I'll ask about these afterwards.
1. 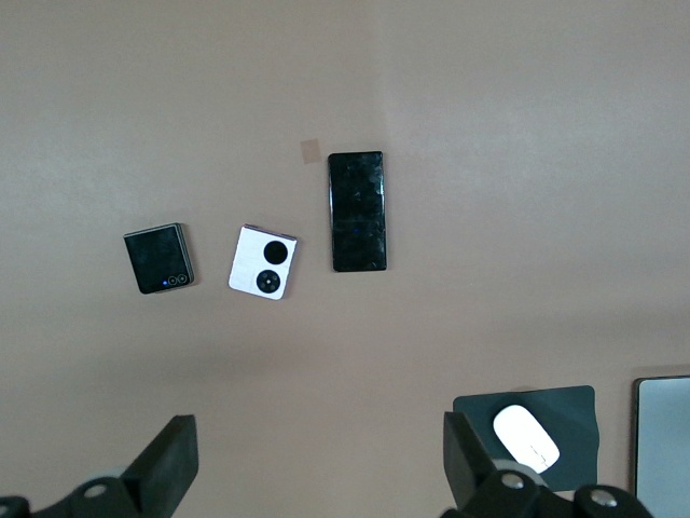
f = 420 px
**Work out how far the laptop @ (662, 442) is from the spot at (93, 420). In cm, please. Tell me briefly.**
Somewhere around 81.8 cm.

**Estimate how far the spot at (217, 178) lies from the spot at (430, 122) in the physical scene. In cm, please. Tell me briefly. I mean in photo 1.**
About 29.0 cm, straight-line.

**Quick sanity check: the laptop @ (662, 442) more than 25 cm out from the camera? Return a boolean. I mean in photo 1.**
True

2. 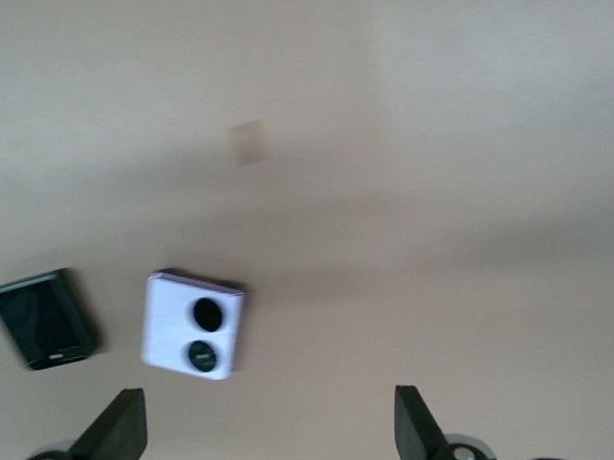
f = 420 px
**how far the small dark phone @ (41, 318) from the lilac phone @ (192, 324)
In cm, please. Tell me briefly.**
~13.9 cm

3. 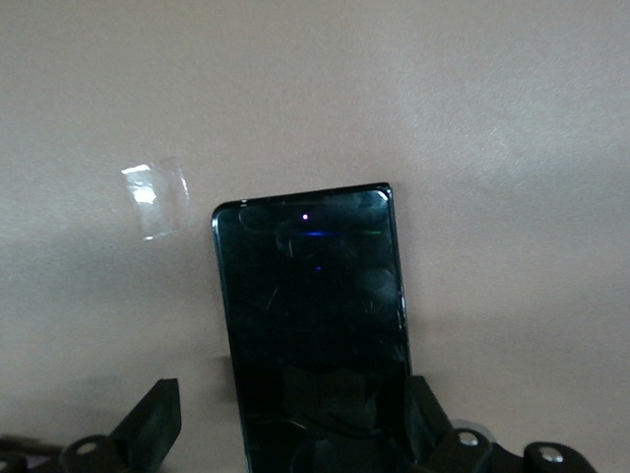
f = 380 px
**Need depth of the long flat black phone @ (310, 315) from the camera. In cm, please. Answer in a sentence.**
That's 14.7 cm.

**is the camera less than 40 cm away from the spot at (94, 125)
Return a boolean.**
True

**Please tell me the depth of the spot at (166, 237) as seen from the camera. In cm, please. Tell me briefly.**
15.7 cm from the camera.

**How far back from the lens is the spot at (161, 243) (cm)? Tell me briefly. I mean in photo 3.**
Maybe 15.7 cm.

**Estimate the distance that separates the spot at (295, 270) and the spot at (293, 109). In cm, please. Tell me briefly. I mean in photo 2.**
roughly 12.5 cm

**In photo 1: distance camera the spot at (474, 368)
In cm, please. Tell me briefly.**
58.9 cm.

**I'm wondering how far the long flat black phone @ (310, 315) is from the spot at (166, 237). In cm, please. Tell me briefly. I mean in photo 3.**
Straight line: 6.7 cm.

